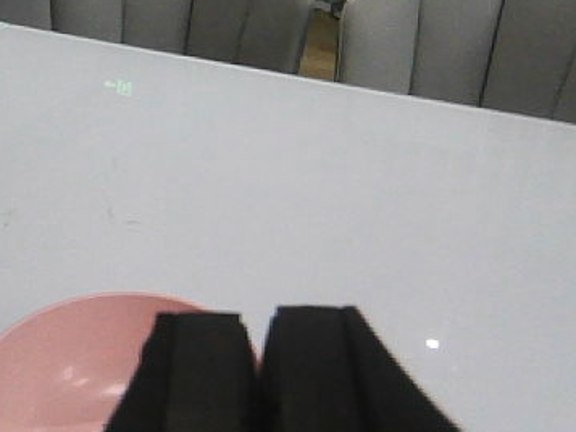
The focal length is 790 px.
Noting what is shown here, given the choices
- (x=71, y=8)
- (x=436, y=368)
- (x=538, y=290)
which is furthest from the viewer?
(x=71, y=8)

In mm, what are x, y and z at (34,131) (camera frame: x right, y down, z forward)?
(-234, -78, 720)

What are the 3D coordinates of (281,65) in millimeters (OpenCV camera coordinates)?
(-10, -248, 1292)

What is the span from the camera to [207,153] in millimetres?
719

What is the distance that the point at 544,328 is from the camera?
0.547 meters

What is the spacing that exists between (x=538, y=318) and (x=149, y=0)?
1.045 m

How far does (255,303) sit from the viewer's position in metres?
0.528

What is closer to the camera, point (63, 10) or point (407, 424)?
point (407, 424)

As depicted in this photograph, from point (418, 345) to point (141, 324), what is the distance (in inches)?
7.31

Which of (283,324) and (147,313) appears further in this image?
(147,313)

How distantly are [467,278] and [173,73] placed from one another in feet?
1.467

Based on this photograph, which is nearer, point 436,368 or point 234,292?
point 436,368

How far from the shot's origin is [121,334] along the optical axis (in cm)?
41.4

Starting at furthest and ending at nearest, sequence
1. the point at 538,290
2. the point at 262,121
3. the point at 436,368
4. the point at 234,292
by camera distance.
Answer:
the point at 262,121 > the point at 538,290 > the point at 234,292 > the point at 436,368

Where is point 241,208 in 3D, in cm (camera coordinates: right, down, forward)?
(-3.8, -0.6, 63.8)

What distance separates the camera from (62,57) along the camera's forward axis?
0.898 m

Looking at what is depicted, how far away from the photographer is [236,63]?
137.9 centimetres

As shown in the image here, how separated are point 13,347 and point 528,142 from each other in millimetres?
597

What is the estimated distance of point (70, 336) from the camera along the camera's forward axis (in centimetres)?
40.1

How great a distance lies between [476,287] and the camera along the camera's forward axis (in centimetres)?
57.8

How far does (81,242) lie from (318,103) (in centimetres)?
37.1

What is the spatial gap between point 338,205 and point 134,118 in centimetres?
23.8

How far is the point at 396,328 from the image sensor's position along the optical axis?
1.722 ft
